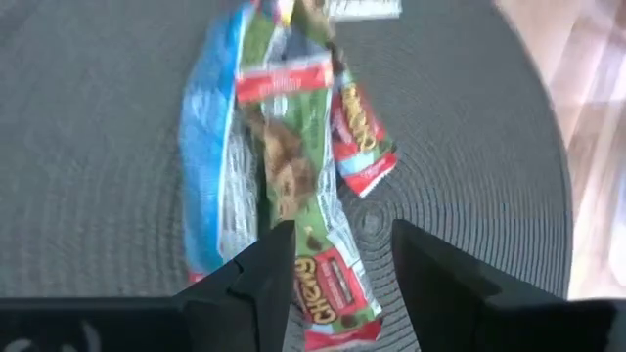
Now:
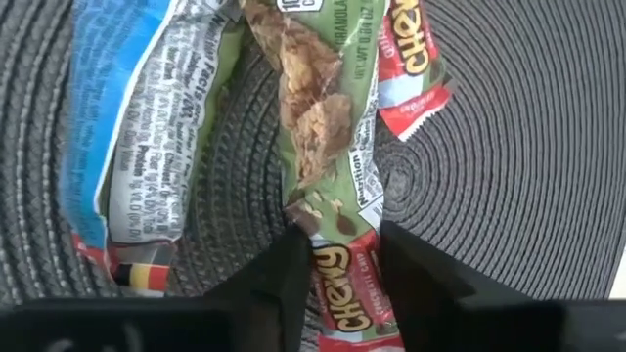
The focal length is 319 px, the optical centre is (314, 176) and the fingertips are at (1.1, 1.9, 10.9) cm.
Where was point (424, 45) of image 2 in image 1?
[372, 132]
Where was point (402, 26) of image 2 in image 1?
[354, 124]
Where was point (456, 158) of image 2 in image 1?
[414, 199]
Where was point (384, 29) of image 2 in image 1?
[342, 126]
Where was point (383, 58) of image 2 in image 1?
[344, 144]
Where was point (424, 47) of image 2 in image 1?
[371, 133]
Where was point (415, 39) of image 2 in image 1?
[364, 129]
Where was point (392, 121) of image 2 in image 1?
[356, 183]
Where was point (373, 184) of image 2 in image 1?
[338, 215]
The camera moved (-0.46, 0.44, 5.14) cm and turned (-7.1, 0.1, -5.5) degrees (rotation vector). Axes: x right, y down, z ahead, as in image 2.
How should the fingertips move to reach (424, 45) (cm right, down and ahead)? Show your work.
Same point in image 1: (372, 132)
Lens distortion: small
Without the rotation = (372, 132) rotated by (7.1, -0.1, 5.5) degrees = (379, 97)
Parallax in y = 97 - 45 = 52 px
Pixels from centre = 97 - 176 = -79 px
Depth = (focal length · move down - pixels from centre · move ahead) / parallax = (319 · 0.44 - (-79) · 5.14) / 52 = (140.36 - (-406.06)) / 52 = 546.42 / 52 = 10.5 cm
Right of the camera = (x - centre x) · depth / focal length = (424 - 314) · 10.5 / 319 = 3.6 cm
Down from the camera = (y - centre y) · depth / focal length = (45 - 176) · 10.5 / 319 = -4.3 cm
Offset = (right, down, depth) - fingertips = (3.6, -4.3, 10.5) - (1.1, 1.9, 10.9) = (2.5, -6.2, -0.4) cm
Is that point where the fingertips would close? no
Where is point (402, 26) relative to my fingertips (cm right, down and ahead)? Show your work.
Same point in image 1: (354, 124)
Lens distortion: small
Without the rotation = (354, 124) rotated by (7.1, -0.1, 5.5) degrees = (361, 87)
Parallax in y = 87 - 26 = 61 px
Pixels from centre = 87 - 176 = -89 px
Depth = (focal length · move down - pixels from centre · move ahead) / parallax = (319 · 0.44 - (-89) · 5.14) / 61 = (140.36 - (-457.46)) / 61 = 597.82 / 61 = 9.8 cm
Right of the camera = (x - centre x) · depth / focal length = (402 - 314) · 9.8 / 319 = 2.7 cm
Down from the camera = (y - centre y) · depth / focal length = (26 - 176) · 9.8 / 319 = -4.6 cm
Offset = (right, down, depth) - fingertips = (2.7, -4.6, 9.8) - (1.1, 1.9, 10.9) = (1.6, -6.5, -1.1) cm
Is that point where the fingertips would close? no
